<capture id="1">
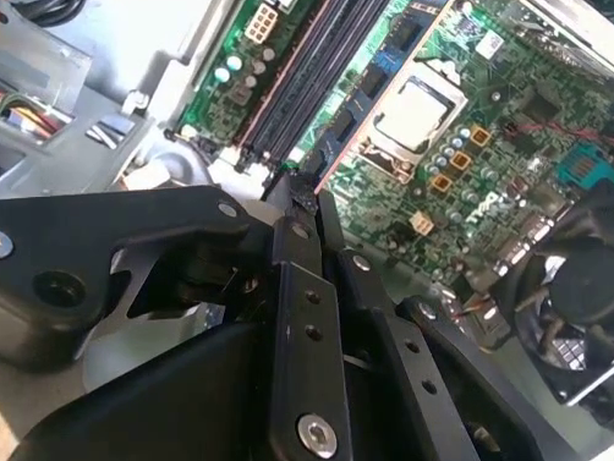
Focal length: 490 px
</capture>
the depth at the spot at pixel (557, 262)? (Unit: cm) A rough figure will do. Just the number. 28
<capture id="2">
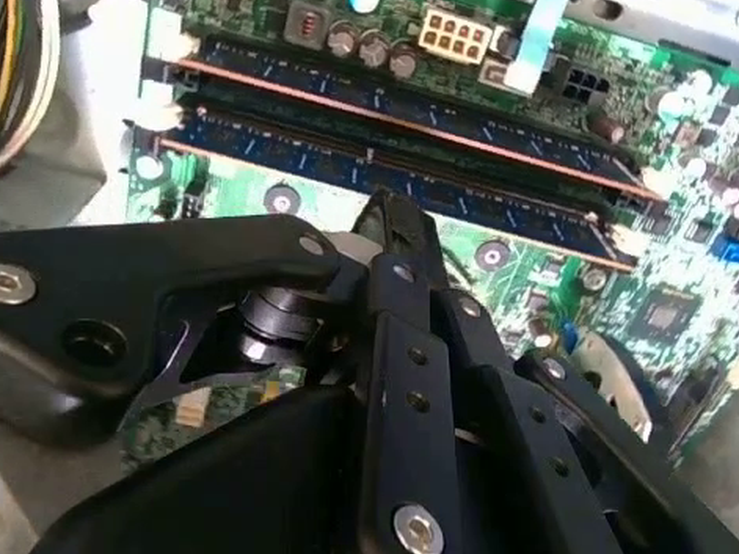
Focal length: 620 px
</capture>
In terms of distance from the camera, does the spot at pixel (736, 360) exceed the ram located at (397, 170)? yes
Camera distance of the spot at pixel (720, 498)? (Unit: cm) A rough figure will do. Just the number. 25
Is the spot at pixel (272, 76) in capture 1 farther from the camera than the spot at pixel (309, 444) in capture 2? yes
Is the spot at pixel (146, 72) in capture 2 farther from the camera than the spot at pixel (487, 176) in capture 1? no
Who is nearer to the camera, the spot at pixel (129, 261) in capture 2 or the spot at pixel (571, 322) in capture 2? spot at pixel (129, 261) in capture 2
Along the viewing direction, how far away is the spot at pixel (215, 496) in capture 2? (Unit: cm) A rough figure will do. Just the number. 6
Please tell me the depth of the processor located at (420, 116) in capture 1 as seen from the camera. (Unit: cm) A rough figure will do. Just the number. 30
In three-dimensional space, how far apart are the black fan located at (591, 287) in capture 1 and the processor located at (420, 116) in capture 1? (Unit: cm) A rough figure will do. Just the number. 13
